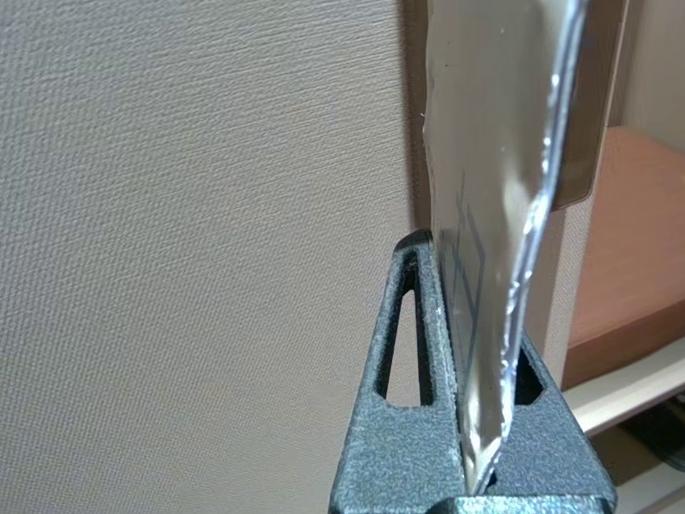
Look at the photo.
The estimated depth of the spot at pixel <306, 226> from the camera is 185 mm.
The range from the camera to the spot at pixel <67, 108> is 140 mm.
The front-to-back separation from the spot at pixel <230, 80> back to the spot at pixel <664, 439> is 748 mm.
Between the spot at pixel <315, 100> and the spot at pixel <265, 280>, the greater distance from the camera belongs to the spot at pixel <265, 280>.
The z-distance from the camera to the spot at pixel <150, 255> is 168 mm.
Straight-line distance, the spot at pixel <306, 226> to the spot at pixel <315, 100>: 43 mm.
